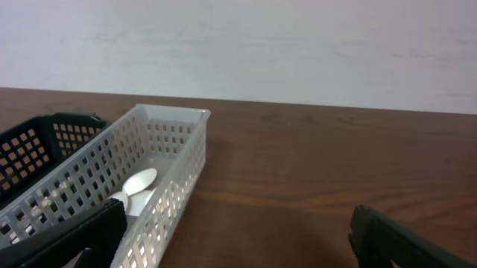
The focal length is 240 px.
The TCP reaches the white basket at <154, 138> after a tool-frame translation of 13.5 cm left, 10.1 cm down and 28.1 cm forward.
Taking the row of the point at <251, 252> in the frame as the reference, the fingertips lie above it.
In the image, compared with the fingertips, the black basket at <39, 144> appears higher.
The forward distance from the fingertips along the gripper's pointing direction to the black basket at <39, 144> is 23.5 cm.
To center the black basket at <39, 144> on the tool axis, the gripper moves 28.8 cm left and 8.8 cm down.
